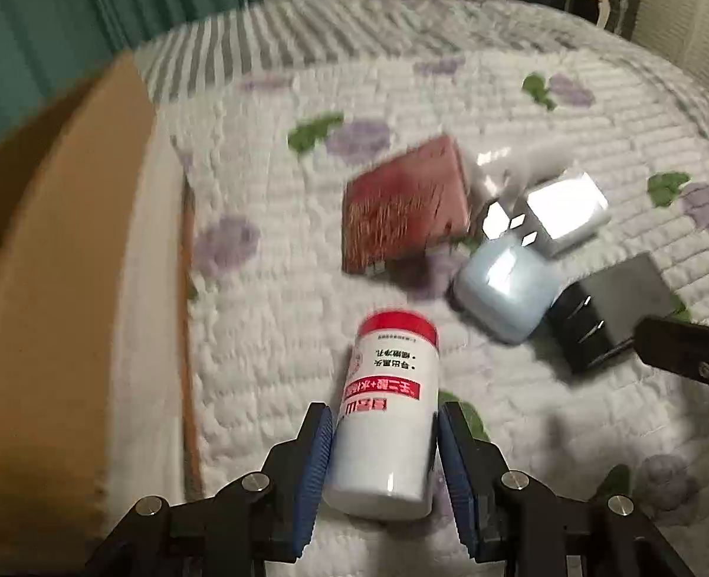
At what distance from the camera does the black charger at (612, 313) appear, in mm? 134 mm
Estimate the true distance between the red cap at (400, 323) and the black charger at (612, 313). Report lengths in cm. 9.9 cm
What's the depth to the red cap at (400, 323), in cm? 13.3 cm
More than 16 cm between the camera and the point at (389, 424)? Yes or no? No
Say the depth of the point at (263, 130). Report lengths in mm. 237 mm
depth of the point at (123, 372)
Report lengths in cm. 9.3 cm
